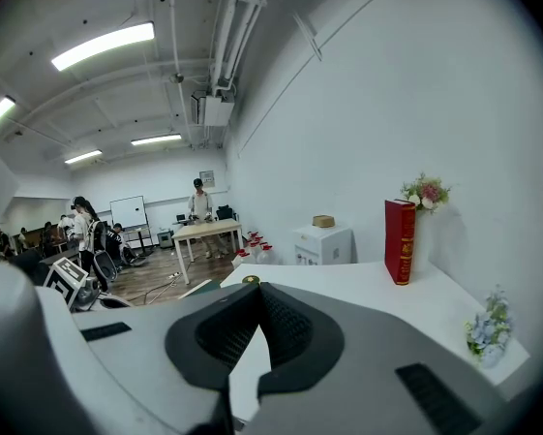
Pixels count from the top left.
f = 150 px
(1) Depth estimate for the spot at (167, 220), please. Answer in metres.
Solution: 4.04
(2) distance camera the spot at (173, 159)
Answer in metres.
Solution: 3.86
(3) Is it the case that the spot at (163, 95) is closer to the camera than the spot at (189, 179)?
Solution: yes
(4) How far off is the spot at (260, 211) from whoever took this picture (metres)?
Solution: 2.39
